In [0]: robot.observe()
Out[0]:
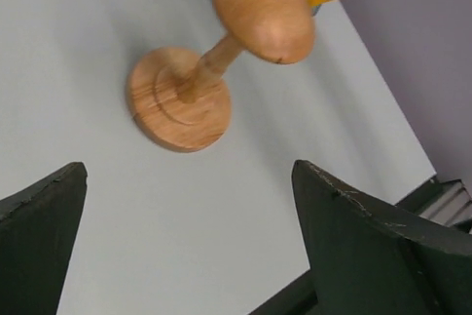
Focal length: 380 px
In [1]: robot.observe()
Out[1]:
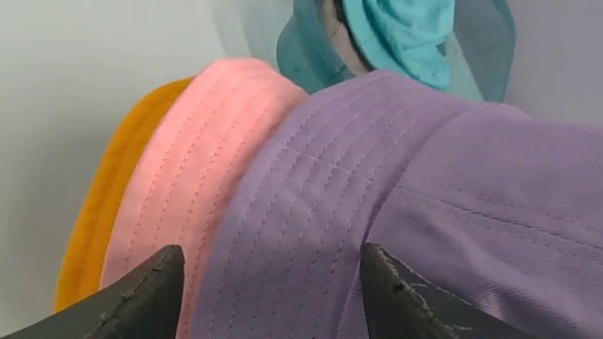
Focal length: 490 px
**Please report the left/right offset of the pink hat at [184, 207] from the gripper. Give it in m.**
Left 0.028m

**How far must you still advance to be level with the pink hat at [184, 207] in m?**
0.019m

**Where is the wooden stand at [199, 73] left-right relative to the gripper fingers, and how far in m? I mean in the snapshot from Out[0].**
Right 0.011m

